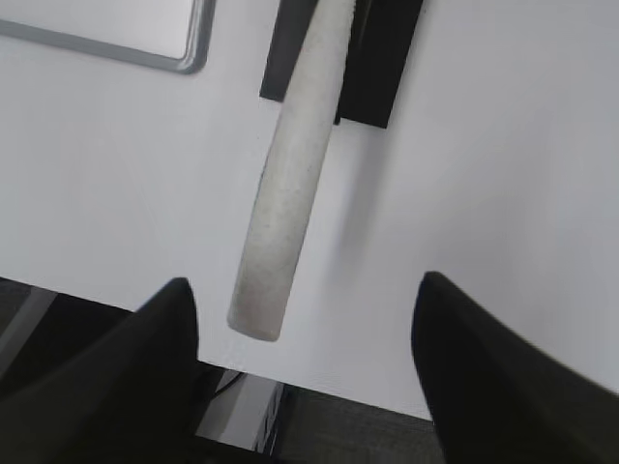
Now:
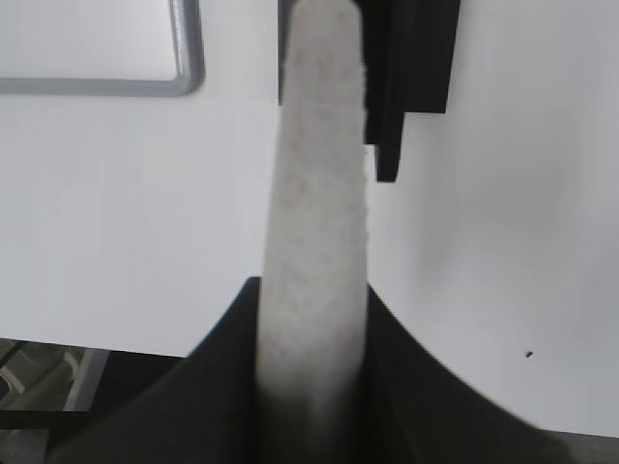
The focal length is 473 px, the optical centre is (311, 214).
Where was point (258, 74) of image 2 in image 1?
[248, 69]
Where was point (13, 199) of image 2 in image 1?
[9, 133]
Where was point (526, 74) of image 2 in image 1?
[448, 111]
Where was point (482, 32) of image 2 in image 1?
[420, 73]
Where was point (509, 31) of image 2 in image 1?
[439, 76]
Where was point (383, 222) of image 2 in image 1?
[325, 210]
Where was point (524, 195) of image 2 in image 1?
[436, 206]
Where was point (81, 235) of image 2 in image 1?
[62, 177]
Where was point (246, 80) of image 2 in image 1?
[237, 72]
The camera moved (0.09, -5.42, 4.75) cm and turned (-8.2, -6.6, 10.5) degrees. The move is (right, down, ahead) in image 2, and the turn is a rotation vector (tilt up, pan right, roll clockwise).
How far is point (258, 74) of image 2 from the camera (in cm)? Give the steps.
In image 1: (248, 69)
Lens distortion: small
Corrected for the turn = (248, 69) rotated by (8.2, 6.6, -10.5) degrees = (268, 3)
Parallax in y = 3 - 74 = -71 px
Pixels from centre = 3 - 214 = -211 px
Depth = (focal length * move down - pixels from centre * move ahead) / parallax = (473 * (-5.42) - (-211) * 4.75) / (-71) = (-2563.66 - (-1002.25)) / (-71) = -1561.41 / (-71) = 22.0 cm
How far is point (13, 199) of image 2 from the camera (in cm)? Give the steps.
In image 1: (9, 133)
Lens distortion: small
Corrected for the turn = (9, 133) rotated by (8.2, 6.6, -10.5) degrees = (59, 119)
Parallax in y = 119 - 199 = -80 px
Pixels from centre = 119 - 214 = -95 px
Depth = (focal length * move down - pixels from centre * move ahead) / parallax = (473 * (-5.42) - (-95) * 4.75) / (-80) = (-2563.66 - (-451.25)) / (-80) = -2112.41 / (-80) = 26.4 cm
